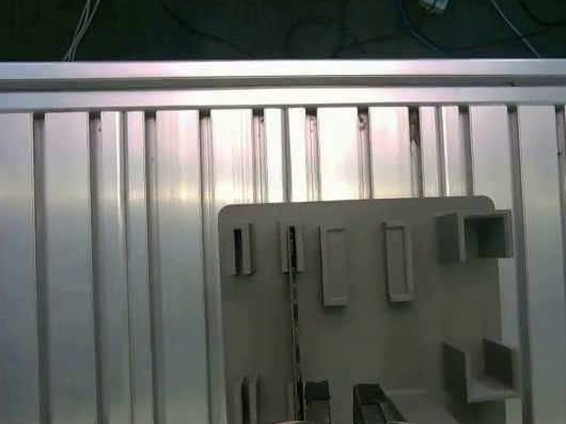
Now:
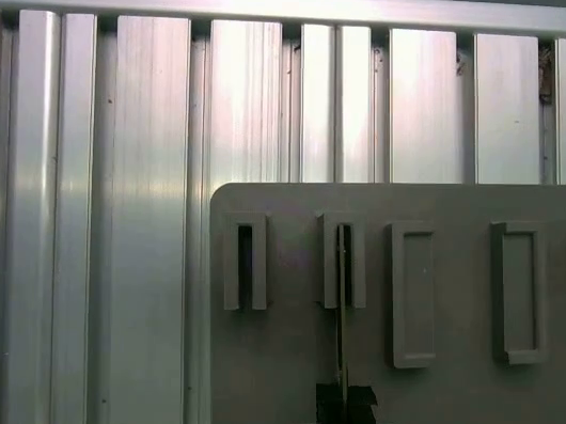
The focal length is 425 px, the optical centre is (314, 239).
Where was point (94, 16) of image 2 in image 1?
[142, 112]
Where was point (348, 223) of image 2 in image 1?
[292, 226]
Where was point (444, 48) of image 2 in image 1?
[350, 116]
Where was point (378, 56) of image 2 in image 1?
[312, 121]
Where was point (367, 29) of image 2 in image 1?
[303, 108]
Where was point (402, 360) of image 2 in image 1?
[328, 301]
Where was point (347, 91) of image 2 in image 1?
[293, 146]
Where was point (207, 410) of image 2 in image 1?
[220, 336]
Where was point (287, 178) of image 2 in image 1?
[260, 199]
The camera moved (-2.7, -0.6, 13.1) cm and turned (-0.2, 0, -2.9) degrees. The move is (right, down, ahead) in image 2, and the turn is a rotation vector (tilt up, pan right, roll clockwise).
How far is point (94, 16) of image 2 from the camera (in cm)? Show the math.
Match in image 1: (142, 112)
Lens distortion: small
Without the rotation = (142, 112) rotated by (0.2, 0, 2.9) degrees = (149, 102)
Shift in y = 102 - 16 = 86 px
Pixels from centre = 102 - 239 = -137 px
Depth = (focal length * move down - pixels from centre * move ahead) / shift = (425 * (-0.6) - (-137) * 13.1) / 86 = (-255 - (-1794.7)) / 86 = 1539.7 / 86 = 17.9 cm
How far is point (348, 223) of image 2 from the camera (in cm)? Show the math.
Match in image 1: (292, 226)
Lens distortion: small
Without the rotation = (292, 226) rotated by (0.2, 0, 2.9) degrees = (293, 223)
Shift in x = 293 - 348 = -55 px
Pixels from centre = 293 - 314 = -21 px
Depth = (focal length * move right - pixels from centre * move ahead) / shift = (425 * (-2.7) - (-21) * 13.1) / (-55) = (-1147.5 - (-275.1)) / (-55) = -872.4 / (-55) = 15.9 cm
